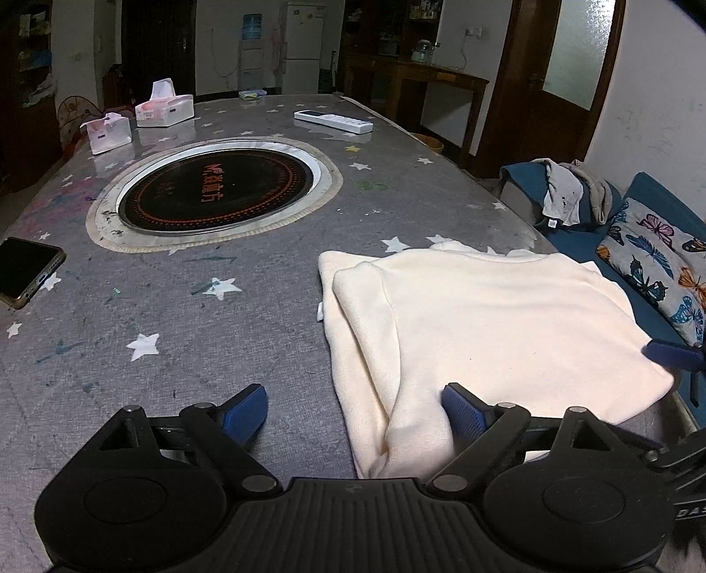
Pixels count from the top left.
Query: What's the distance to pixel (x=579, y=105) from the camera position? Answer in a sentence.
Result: Its depth is about 1452 millimeters.
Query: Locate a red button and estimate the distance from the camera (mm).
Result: There isn't a red button in this view.
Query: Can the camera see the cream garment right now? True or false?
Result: true
